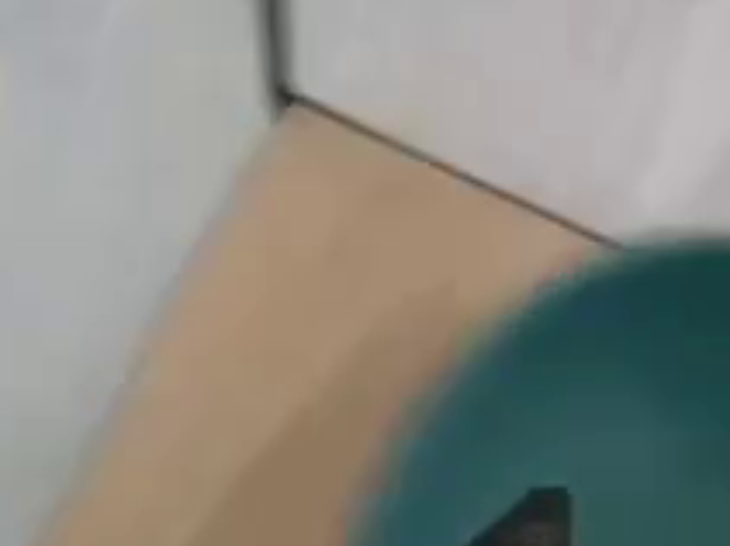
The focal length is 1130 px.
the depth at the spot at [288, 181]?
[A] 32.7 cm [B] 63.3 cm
A
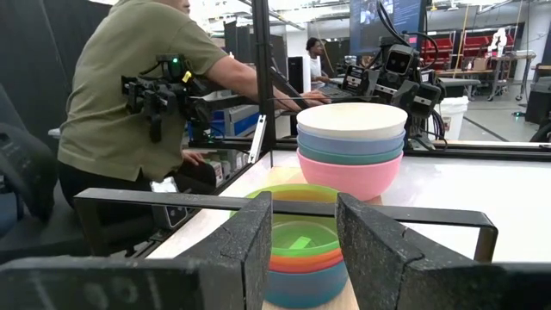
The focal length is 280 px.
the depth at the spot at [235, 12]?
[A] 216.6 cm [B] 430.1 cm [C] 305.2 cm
B
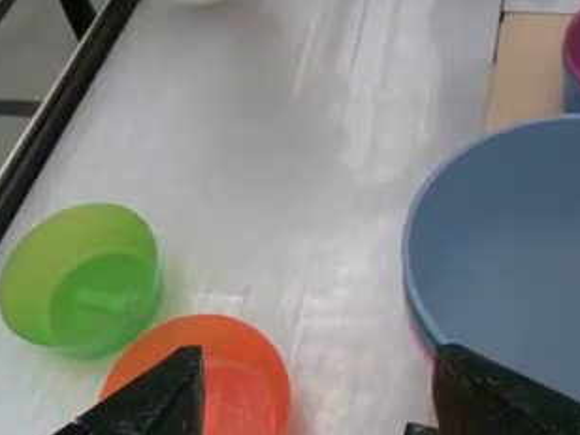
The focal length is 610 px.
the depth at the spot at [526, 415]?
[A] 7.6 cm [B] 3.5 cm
A
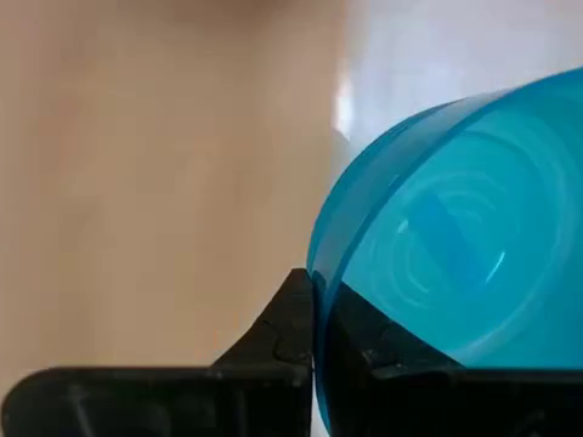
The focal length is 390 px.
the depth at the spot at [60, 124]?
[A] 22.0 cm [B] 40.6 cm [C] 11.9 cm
A
